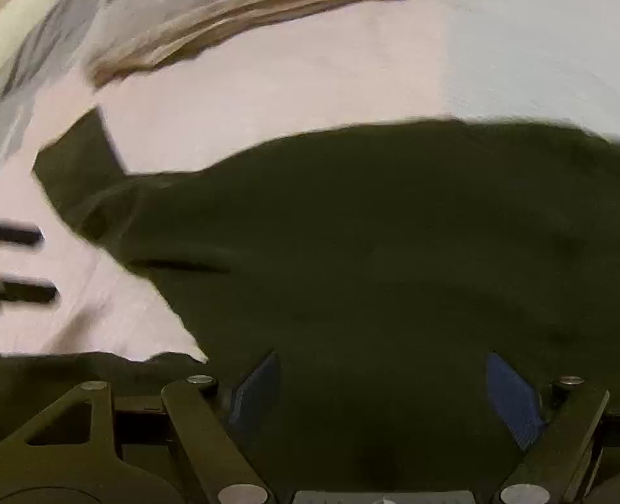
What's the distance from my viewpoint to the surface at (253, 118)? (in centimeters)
47.6 cm
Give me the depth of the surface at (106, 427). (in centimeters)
7.5 cm
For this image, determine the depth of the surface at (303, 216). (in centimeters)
32.4 cm
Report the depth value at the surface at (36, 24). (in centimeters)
112.5 cm
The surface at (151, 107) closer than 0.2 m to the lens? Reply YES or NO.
NO
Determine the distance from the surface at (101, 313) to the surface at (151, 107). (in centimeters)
29.8 cm
